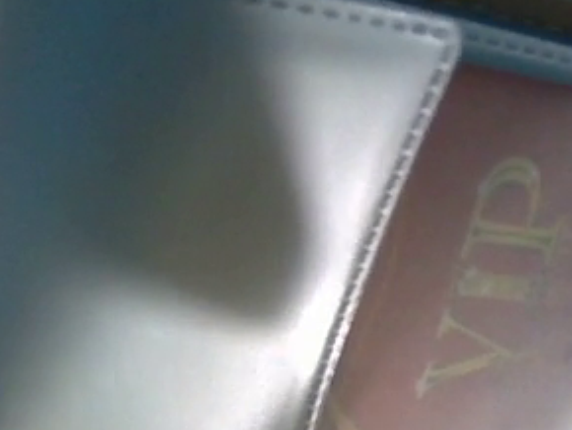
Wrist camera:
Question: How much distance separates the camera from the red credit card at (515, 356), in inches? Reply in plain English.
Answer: The distance from the camera to the red credit card at (515, 356) is 3.6in.

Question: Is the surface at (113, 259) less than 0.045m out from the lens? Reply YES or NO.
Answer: NO

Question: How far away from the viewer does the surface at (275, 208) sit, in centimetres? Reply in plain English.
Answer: Relative to the camera, the surface at (275, 208) sits at a depth of 7.4cm.

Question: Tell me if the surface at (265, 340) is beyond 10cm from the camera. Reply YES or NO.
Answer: NO

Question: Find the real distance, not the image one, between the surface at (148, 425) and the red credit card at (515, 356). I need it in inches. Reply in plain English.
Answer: Measured point to point, the surface at (148, 425) and the red credit card at (515, 356) are 1.8in apart.

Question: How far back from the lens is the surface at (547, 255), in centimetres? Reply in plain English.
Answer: In camera coordinates, the surface at (547, 255) has a depth of 8.9cm.

